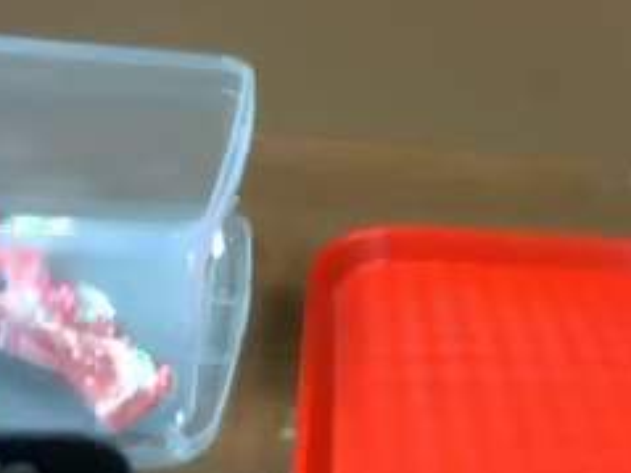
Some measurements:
Query: how far away is the surface at (434,334) from the surface at (246,289)
Reply in plain English.
Result: As the crow flies, the surface at (246,289) to the surface at (434,334) is 0.097 m.
Query: Let me know the depth of the surface at (434,334). Reply in plain English.
Result: The surface at (434,334) has a depth from the camera of 0.424 m.
Query: What distance separates the surface at (246,289) from the camera? Reply in plain English.
Result: The surface at (246,289) lies at roughly 0.445 m from the camera.
